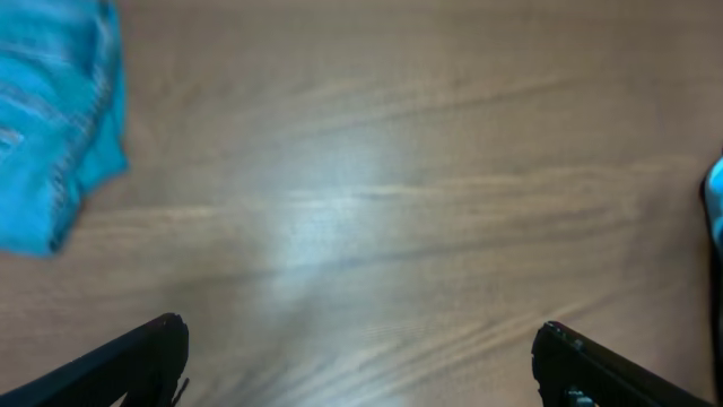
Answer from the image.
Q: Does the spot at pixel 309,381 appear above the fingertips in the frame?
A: No
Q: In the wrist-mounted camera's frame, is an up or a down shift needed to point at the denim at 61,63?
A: Up
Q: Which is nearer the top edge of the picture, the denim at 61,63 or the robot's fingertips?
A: The denim at 61,63
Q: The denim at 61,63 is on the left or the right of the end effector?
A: Left
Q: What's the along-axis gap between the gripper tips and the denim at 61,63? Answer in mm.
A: About 230 mm
